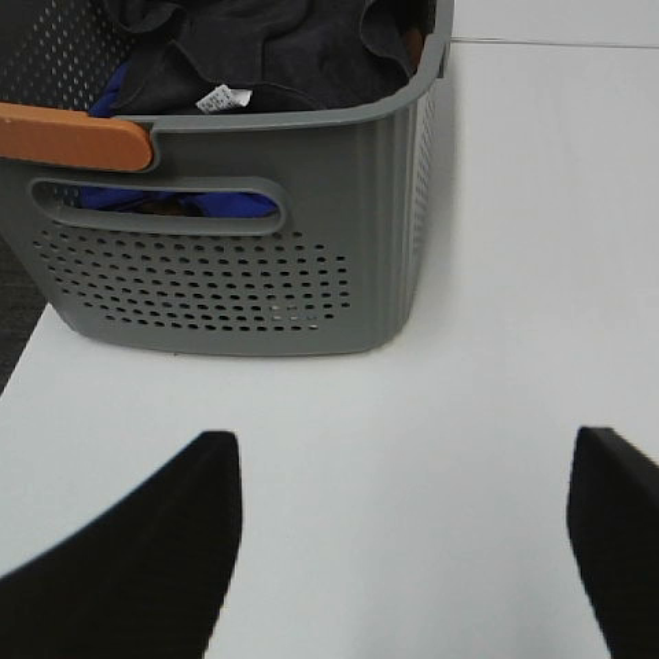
- If someone wants to set a spoon beside the curved orange handle on the side opposite the gripper, which side, left or right, in the camera's view should they use?
- left
- To set a cup down right next to the curved orange handle, which side of the image should it go on, left or right?
- left
